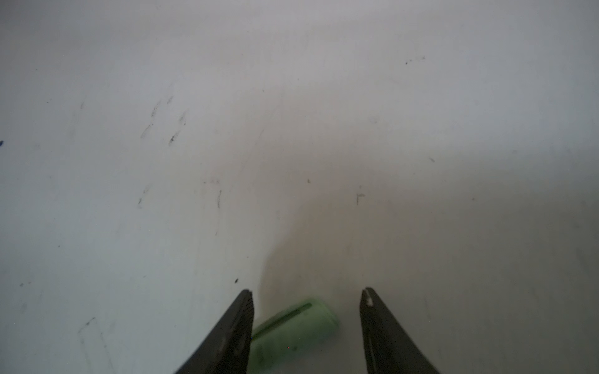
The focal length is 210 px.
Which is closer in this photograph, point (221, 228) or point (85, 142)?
point (221, 228)

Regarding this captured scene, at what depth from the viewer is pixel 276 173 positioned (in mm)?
123

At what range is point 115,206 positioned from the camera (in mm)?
136

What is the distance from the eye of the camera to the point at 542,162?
101 millimetres

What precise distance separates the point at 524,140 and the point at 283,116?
128mm

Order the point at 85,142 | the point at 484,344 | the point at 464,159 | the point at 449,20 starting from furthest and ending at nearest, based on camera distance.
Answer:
the point at 85,142
the point at 449,20
the point at 464,159
the point at 484,344

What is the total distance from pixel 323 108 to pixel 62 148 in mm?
198

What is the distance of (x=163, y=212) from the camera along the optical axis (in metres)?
0.128

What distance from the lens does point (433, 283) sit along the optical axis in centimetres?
9.6

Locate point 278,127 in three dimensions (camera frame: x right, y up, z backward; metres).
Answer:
(-0.016, 0.033, -0.132)

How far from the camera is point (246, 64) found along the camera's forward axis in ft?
0.494

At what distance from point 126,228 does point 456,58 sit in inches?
8.73

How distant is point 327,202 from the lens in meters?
0.114

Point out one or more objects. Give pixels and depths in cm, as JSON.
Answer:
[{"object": "sage green pen cap", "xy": [291, 333], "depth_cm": 9.6}]

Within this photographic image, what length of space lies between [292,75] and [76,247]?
17.3 cm

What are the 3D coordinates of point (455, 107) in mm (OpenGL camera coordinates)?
(83, 39, -116)

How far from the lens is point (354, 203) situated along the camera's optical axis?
0.365 feet

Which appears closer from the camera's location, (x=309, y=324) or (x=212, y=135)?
(x=309, y=324)
